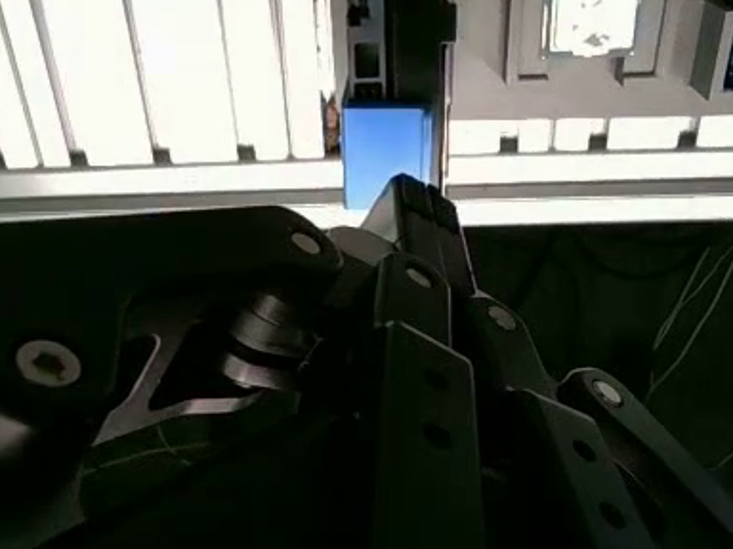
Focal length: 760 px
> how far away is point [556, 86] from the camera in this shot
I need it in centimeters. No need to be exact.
32 cm
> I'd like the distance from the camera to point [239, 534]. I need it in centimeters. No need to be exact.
7 cm
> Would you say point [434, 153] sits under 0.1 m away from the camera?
No
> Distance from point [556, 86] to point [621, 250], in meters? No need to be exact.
1.06 m
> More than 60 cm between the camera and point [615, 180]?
No
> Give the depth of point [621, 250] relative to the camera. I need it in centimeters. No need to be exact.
132 cm
